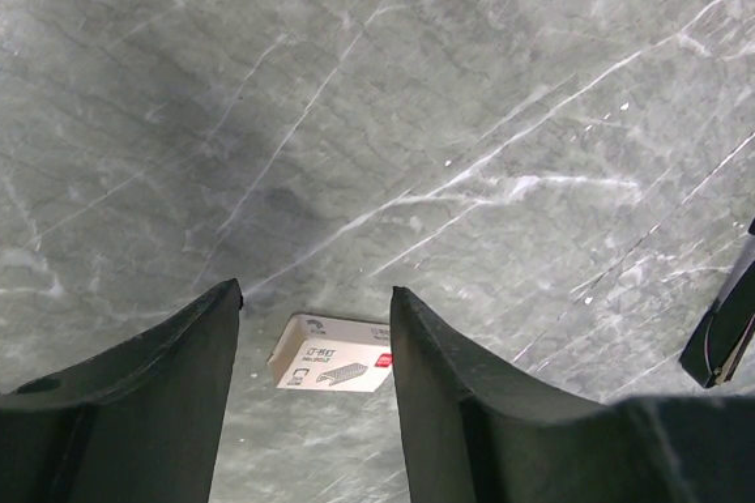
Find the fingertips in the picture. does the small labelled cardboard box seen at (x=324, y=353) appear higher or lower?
lower
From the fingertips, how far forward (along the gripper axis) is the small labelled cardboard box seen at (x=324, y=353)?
1.7 cm
